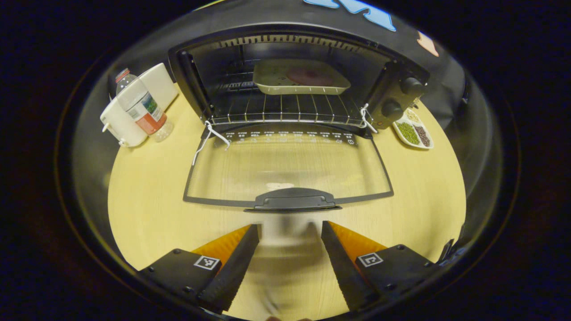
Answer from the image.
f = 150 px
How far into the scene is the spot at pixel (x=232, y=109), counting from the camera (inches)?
8.6 inches
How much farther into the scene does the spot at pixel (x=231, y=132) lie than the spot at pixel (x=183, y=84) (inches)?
4.2 inches
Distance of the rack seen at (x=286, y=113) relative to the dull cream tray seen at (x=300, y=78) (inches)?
3.4 inches
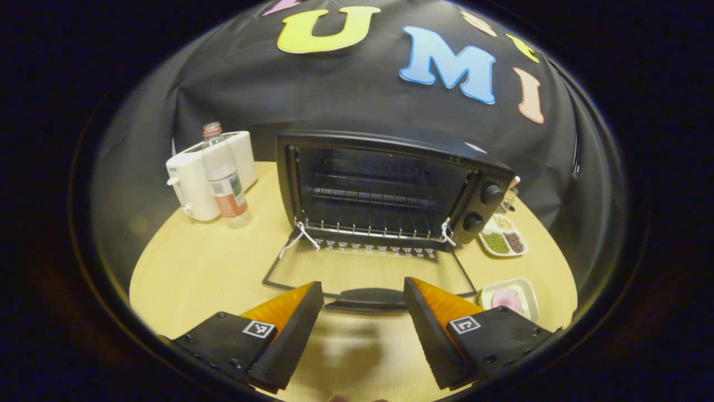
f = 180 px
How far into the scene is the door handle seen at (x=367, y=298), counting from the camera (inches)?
8.4 inches
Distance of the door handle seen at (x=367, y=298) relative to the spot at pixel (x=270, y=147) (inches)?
24.0 inches
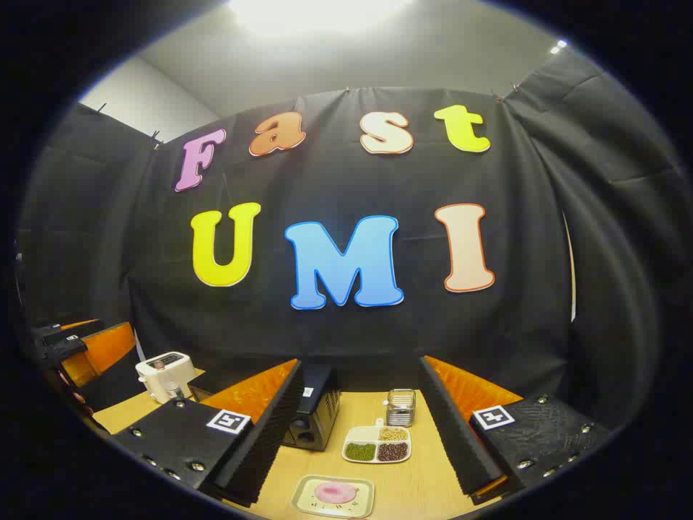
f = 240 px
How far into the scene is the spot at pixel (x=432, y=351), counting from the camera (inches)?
24.7 inches
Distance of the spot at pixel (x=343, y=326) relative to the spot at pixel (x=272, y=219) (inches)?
17.4 inches
